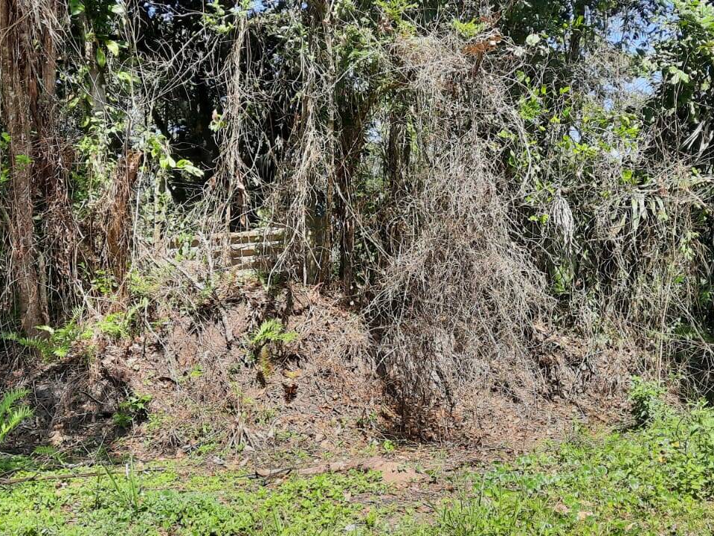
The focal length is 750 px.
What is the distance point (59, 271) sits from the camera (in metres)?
6.59

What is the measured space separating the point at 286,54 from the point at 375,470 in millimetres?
3815

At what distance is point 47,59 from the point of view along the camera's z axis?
20.5 feet

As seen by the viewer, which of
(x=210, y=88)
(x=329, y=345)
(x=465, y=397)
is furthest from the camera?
(x=210, y=88)

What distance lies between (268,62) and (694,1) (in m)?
3.79

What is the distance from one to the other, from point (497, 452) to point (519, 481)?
2.56 ft

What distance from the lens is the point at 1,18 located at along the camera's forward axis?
19.6 ft

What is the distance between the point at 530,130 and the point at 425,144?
3.46 ft

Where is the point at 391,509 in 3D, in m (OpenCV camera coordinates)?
(0.20, 1.37, 4.28)

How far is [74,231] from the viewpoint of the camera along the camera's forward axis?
6546 mm

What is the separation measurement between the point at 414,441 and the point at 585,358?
5.63 ft

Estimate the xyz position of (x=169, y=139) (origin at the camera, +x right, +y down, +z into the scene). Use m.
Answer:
(-2.06, -1.43, 8.61)

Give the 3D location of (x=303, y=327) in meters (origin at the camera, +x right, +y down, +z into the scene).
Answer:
(-0.46, 0.53, 6.69)

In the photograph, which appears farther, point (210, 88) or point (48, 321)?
point (210, 88)

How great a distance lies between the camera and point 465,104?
5.97 meters

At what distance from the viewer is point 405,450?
5.48m

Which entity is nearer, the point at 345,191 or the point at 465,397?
the point at 465,397

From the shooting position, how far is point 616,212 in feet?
20.3

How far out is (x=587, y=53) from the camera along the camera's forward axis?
6955 millimetres

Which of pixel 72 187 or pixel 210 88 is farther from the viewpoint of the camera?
pixel 210 88

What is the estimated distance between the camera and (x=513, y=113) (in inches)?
236

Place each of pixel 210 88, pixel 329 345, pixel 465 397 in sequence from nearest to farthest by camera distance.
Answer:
pixel 465 397 < pixel 329 345 < pixel 210 88

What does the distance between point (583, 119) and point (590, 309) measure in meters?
1.64
